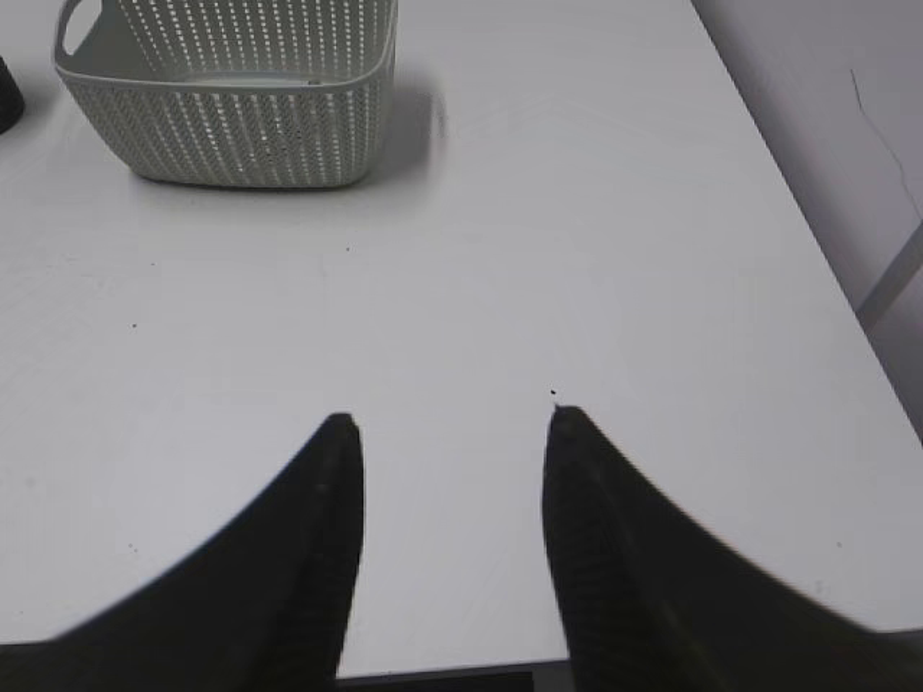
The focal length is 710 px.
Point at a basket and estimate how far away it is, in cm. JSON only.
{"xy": [238, 92], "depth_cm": 40.9}
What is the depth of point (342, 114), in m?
0.427
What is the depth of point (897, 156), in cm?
45.0
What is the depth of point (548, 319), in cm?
41.8
